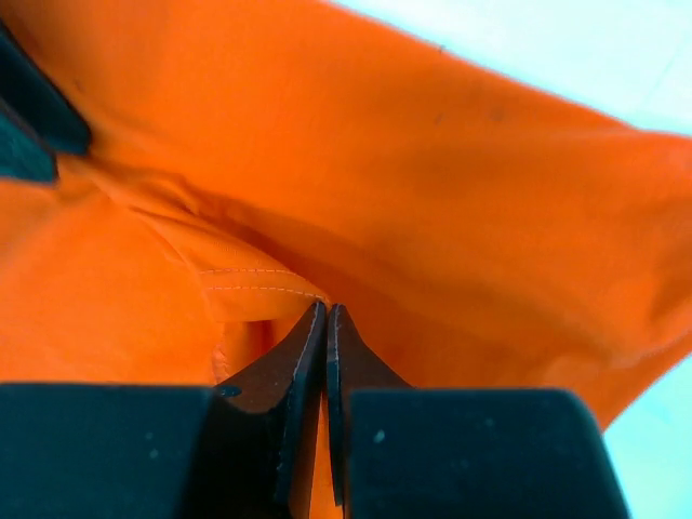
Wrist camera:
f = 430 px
Seen from the camera, the surface at column 401, row 260 lies at a depth of 16.6 centimetres.
From the camera's viewpoint, the farther of the surface at column 506, row 203 and the surface at column 130, row 373 is the surface at column 130, row 373.
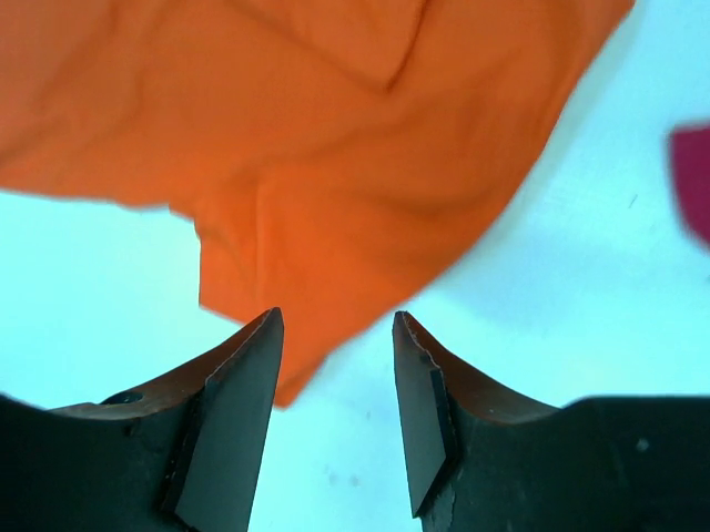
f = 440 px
Seen from the camera, the surface at column 47, row 405 lies at a depth of 39.6 centimetres.
From the camera's viewpoint, the farther of the surface at column 528, row 311 and the surface at column 419, row 410 is the surface at column 528, row 311.
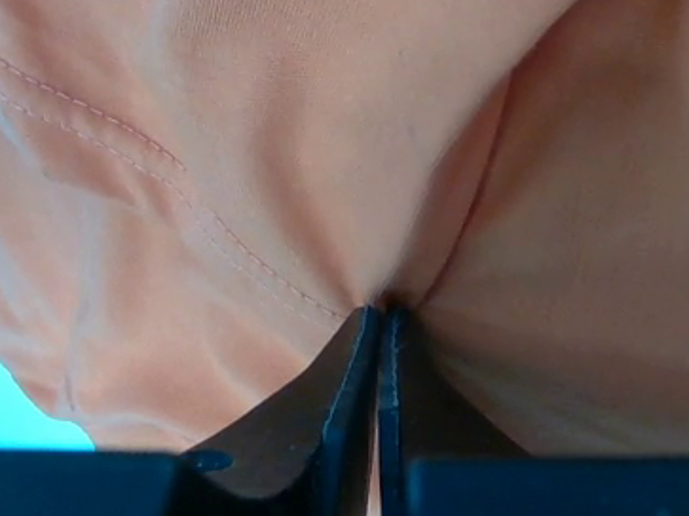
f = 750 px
Seen from the camera, the surface at column 133, row 234 lies at a depth of 19.5 centimetres.
From the camera's viewpoint, the farther of the surface at column 137, row 249 and the surface at column 38, row 40 is the surface at column 137, row 249.
